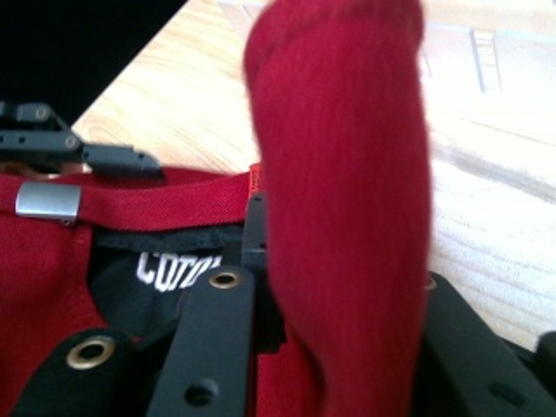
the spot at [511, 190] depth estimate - 19 centimeters
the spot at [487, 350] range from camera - 6 centimeters
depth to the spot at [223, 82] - 37 centimeters
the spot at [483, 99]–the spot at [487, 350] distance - 18 centimeters
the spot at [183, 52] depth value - 44 centimeters
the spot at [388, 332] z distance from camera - 6 centimeters
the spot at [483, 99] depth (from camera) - 20 centimeters
